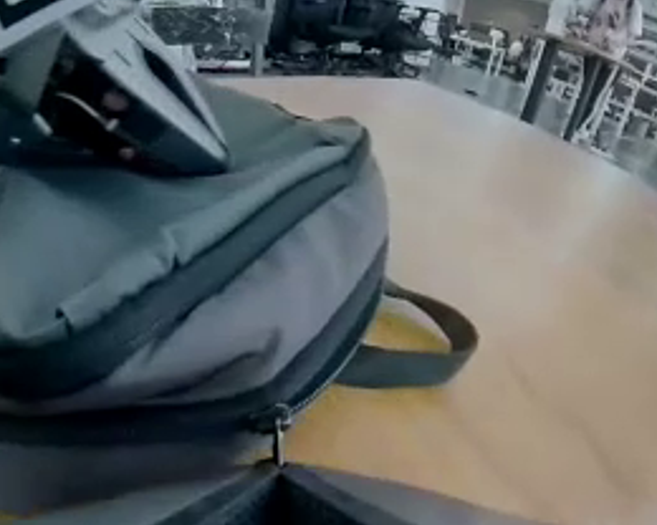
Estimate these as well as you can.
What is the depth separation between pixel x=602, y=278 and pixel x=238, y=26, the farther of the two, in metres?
1.168
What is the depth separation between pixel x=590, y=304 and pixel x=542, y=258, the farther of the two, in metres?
0.040
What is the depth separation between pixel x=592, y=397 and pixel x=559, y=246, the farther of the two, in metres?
0.138
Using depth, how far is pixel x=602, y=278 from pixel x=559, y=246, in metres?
0.049
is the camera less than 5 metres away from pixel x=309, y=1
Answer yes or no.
Yes
